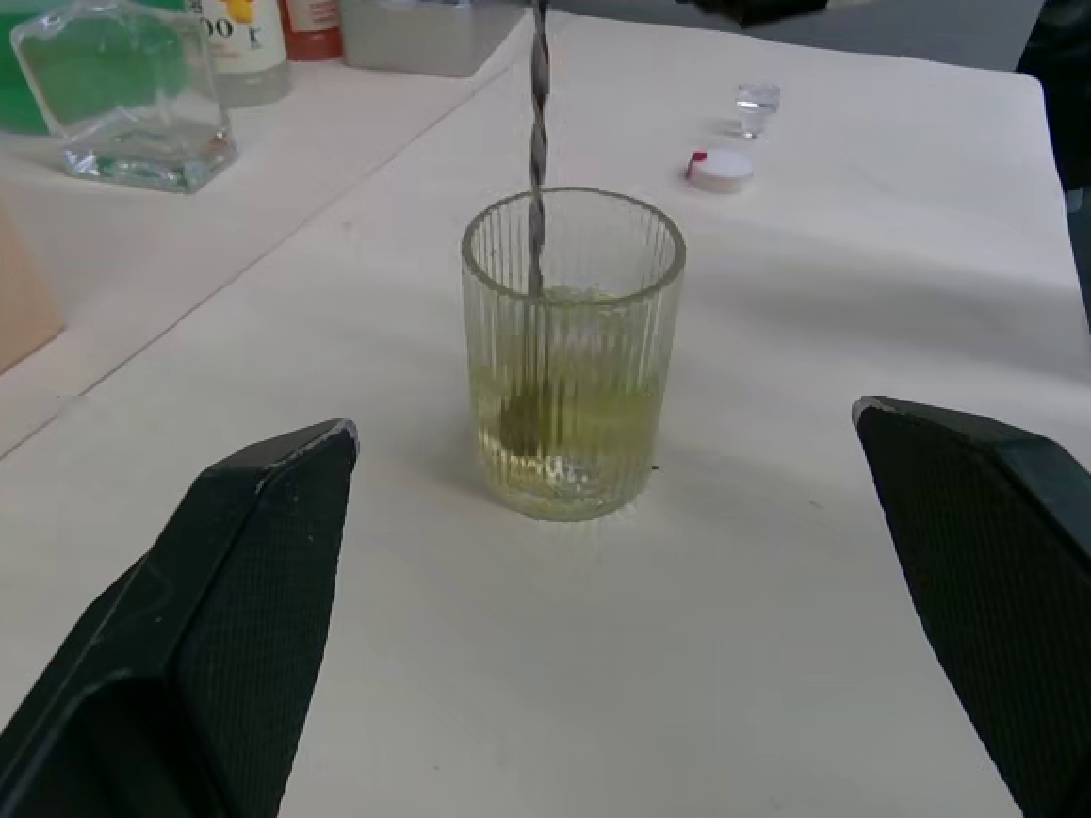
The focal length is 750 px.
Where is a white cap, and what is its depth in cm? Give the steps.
Location: (716, 168)
Edge pixels: (686, 170), (752, 170)
Apparent size = 752 - 686 = 66 px
Real size: about 3.9 cm
Depth = focal length * real size / apparent size = 750 * 3.9 / 66 = 44.3 cm
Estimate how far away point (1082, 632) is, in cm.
6.1
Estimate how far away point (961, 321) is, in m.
0.35
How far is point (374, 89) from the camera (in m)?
0.56
